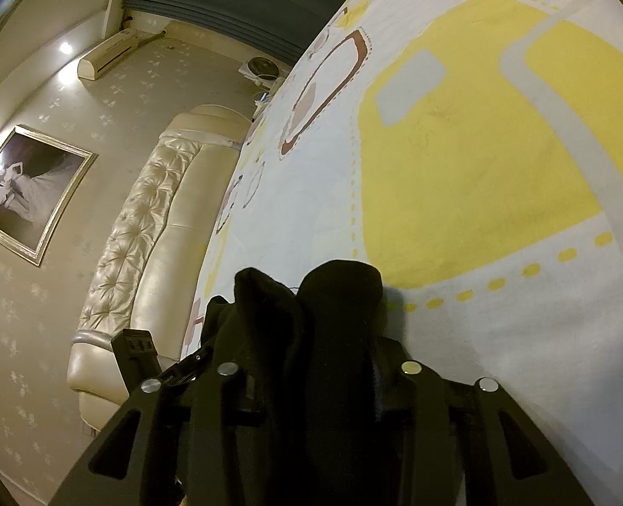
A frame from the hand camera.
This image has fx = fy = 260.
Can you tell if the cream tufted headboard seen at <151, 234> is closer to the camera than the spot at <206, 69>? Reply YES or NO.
YES.
